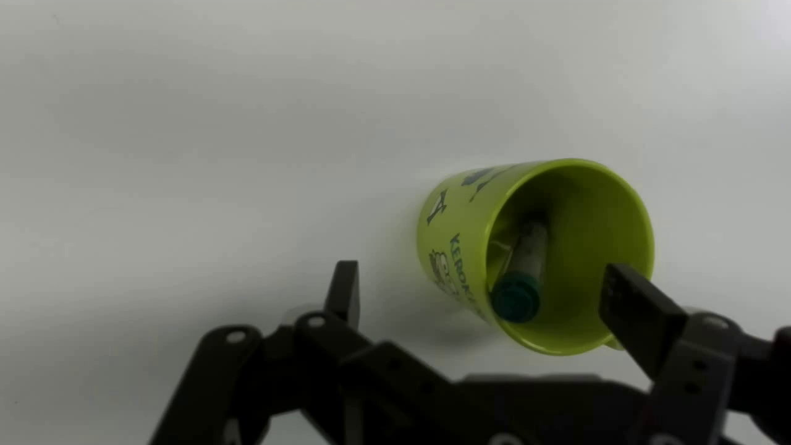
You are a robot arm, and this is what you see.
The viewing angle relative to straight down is 14 deg.
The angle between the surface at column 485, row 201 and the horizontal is 90 deg.
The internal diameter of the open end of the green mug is 7 centimeters.
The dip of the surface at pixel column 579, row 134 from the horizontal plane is 0 deg.
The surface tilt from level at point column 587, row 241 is 78 deg.
